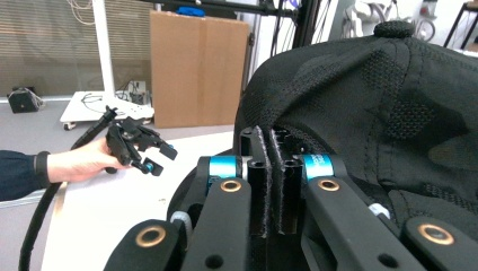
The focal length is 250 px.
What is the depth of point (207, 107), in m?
2.12
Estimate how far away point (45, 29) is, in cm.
185.7
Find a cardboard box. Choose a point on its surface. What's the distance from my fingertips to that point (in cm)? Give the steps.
Where the fingertips would meet: at (258, 149), depth ≈ 11.2 cm
Cardboard box: at (197, 44), depth ≈ 182.6 cm
Ahead = object depth - fingertip depth = 182.6 - 11.2 = 171.4 cm
Right of the fingertips ≈ -31.3 cm
Down from the fingertips ≈ -68.2 cm
Distance = sqrt(ahead^2 + right^2 + down^2) = sqrt(171.4^2 + (-31.3)^2 + (-68.2)^2) = 187.1 cm
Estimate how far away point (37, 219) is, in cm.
49.9
